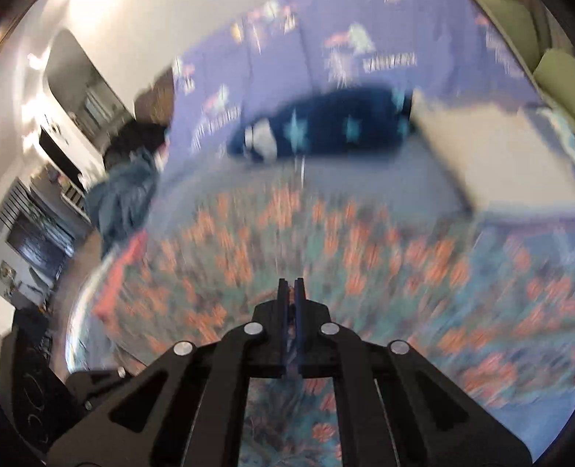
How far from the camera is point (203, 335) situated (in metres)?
0.22

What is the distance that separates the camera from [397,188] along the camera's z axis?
0.22 m

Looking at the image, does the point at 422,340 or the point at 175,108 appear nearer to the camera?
the point at 422,340

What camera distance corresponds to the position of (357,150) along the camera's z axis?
0.895 ft

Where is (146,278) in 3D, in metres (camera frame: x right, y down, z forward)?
(-0.243, 0.080, 0.331)

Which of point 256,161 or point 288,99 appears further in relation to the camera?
point 288,99

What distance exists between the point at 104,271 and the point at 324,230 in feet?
3.29

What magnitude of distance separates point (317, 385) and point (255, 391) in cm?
5.7

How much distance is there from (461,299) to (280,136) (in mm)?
329

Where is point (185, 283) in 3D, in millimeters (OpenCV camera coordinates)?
(-137, 68, 276)

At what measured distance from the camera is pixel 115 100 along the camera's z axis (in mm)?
2379

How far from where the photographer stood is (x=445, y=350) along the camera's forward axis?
0.11 m

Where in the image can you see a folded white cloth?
[502,167]

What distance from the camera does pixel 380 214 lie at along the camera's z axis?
0.20 metres

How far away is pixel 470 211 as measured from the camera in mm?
163

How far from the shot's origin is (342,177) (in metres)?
0.27

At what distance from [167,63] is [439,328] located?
1620 mm

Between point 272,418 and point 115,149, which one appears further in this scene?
point 115,149
